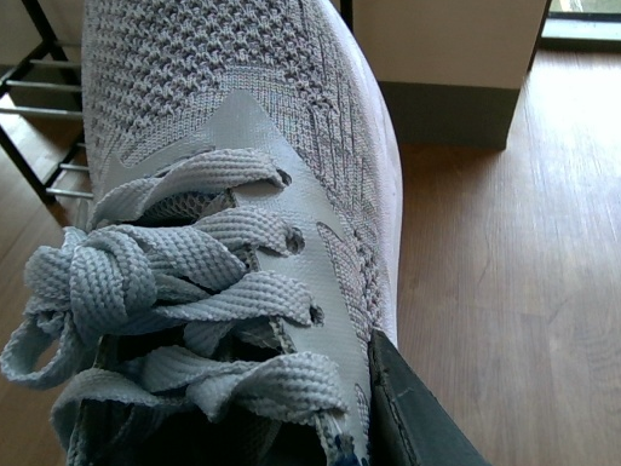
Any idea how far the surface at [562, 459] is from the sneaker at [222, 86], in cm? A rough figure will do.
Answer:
~56 cm
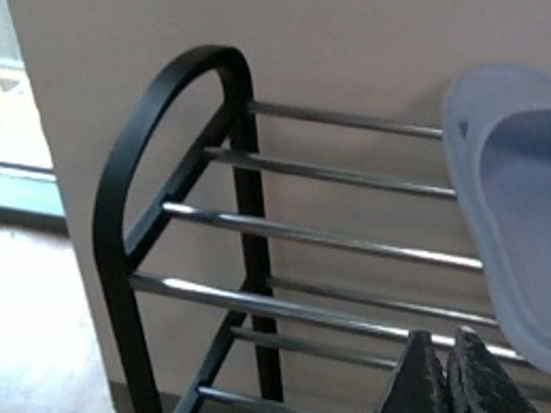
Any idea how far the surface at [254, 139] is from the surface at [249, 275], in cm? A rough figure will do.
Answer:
~12 cm
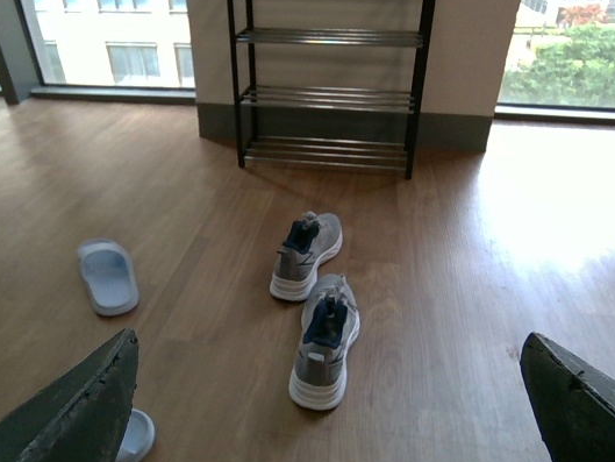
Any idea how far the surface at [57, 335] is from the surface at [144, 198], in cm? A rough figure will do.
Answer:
~51 cm
